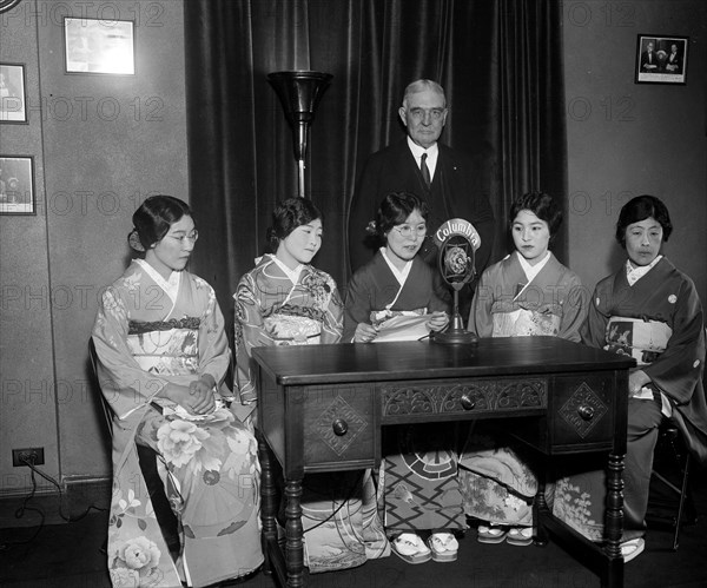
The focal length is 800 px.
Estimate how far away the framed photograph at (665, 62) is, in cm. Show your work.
Opposite edges: (636, 59), (687, 59)
True size ≈ 29.2 cm
Apparent size = 687 - 636 = 51 px
Depth = focal length · true size / apparent size = 800 · 29.2 / 51 = 458.0 cm
